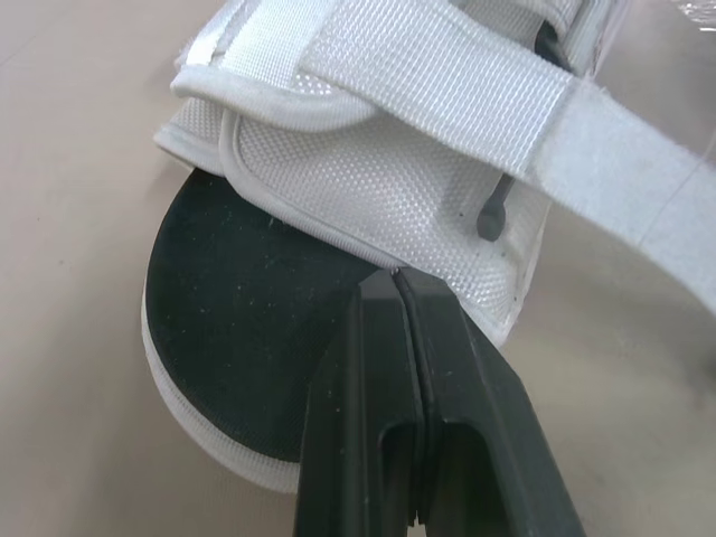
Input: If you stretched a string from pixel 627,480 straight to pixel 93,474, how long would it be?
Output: About 4.8 inches
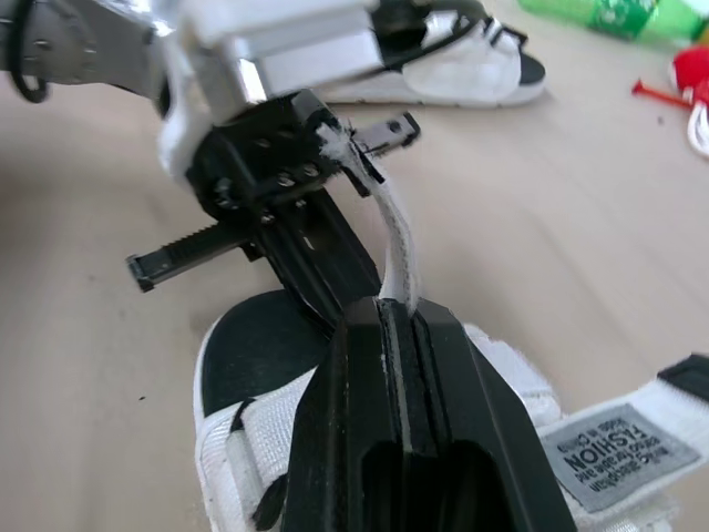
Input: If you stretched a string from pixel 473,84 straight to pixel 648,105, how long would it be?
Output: About 8.5 inches
